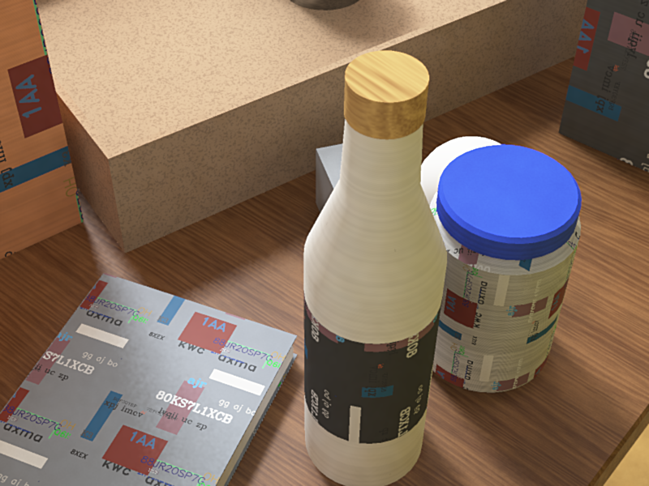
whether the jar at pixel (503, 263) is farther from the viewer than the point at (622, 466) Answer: No
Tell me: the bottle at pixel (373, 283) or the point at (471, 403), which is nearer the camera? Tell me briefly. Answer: That would be the bottle at pixel (373, 283).
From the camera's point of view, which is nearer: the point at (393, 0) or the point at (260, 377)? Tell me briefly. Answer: Closer: the point at (260, 377)
